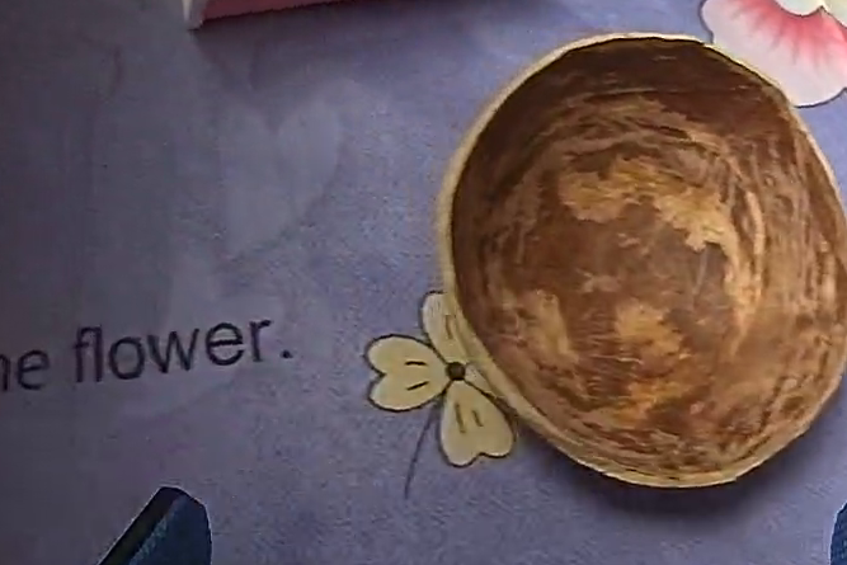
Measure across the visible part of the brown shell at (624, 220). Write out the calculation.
Real span ≈ 10.0 cm
Endpoints: (533, 67), (766, 459)
Span in pixels = √((766 - 533)² + (459 - 67)²) = 456 px
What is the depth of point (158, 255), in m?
0.173
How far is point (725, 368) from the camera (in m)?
0.185
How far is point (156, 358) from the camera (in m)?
0.162
